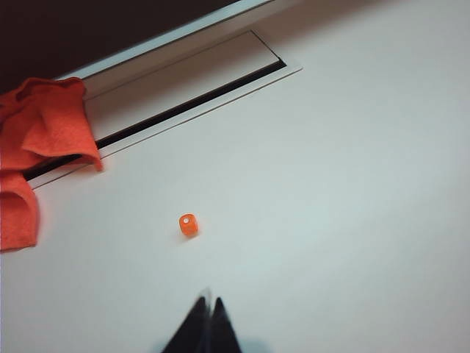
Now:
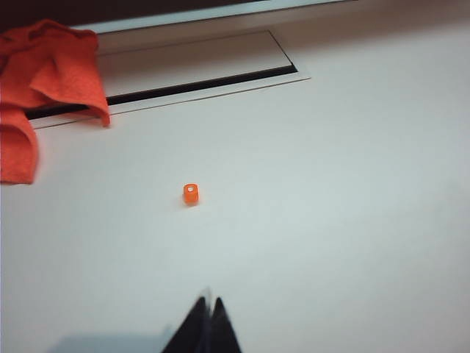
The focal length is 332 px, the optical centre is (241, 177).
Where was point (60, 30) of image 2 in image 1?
[46, 84]
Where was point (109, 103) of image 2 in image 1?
[98, 146]
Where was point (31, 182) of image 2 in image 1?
[35, 244]
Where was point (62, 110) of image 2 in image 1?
[58, 164]
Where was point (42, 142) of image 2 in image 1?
[42, 200]
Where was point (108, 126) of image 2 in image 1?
[102, 170]
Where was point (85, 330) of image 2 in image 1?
out of view
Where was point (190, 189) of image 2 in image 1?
[186, 220]
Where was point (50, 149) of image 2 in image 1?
[50, 206]
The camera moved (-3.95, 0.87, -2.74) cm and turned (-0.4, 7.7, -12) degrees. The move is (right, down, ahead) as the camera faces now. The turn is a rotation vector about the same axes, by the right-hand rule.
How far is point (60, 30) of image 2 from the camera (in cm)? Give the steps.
In image 1: (46, 84)
Lens distortion: small
Corrected for the turn = (46, 84) rotated by (0.4, -7.7, 12) degrees = (7, 26)
Shift in x = 7 - 60 = -53 px
Pixels from centre = 7 - 241 = -234 px
Depth = (focal length * move right - pixels from centre * move ahead) / shift = (332 * (-3.95) - (-234) * (-2.74)) / (-53) = (-1311.4 - 641.16) / (-53) = -1952.56 / (-53) = 36.8 cm
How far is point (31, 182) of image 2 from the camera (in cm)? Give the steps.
In image 1: (35, 244)
Lens distortion: small
Corrected for the turn = (35, 244) rotated by (0.4, -7.7, 12) degrees = (-43, 195)
Shift in x = -43 - 31 = -74 px
Pixels from centre = -43 - 241 = -284 px
Depth = (focal length * move right - pixels from centre * move ahead) / shift = (332 * (-3.95) - (-284) * (-2.74)) / (-74) = (-1311.4 - 778.16) / (-74) = -2089.56 / (-74) = 28.2 cm
